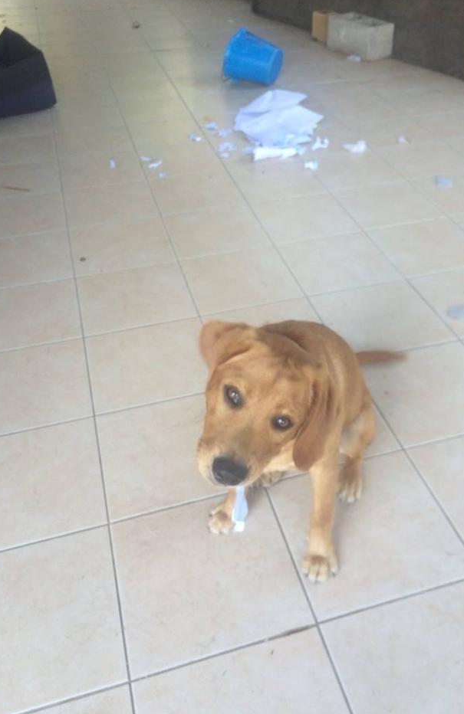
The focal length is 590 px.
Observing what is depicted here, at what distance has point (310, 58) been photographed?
16.3 feet

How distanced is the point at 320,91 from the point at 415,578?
3.78 metres

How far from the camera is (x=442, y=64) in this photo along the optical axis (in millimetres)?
4546

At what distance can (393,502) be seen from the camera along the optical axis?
175 centimetres

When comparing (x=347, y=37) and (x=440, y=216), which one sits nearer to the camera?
(x=440, y=216)

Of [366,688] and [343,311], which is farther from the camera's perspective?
[343,311]

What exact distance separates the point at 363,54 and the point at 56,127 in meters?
2.63

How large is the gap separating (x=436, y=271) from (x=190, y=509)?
160 cm

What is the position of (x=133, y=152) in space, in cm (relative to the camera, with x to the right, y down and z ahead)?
(-62, -128, 367)

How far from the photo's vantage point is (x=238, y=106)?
13.7ft

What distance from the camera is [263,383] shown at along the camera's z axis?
1215mm

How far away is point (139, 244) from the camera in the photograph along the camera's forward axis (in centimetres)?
287

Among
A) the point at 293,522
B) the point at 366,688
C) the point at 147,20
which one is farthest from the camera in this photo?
the point at 147,20

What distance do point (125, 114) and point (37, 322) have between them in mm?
2321

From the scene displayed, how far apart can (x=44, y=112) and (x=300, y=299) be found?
9.00ft

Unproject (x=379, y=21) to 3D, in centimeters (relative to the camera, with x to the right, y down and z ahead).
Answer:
(121, -276, 484)

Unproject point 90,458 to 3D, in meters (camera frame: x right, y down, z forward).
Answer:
(-0.45, 0.32, 1.89)

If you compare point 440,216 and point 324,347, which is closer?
point 324,347

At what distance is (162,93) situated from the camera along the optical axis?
445 cm

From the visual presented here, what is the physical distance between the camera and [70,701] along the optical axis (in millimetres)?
1372

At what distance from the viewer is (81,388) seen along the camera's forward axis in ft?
6.96

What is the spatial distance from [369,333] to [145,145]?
216cm

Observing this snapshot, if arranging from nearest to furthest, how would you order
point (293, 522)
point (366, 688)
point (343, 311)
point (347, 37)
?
point (366, 688) → point (293, 522) → point (343, 311) → point (347, 37)
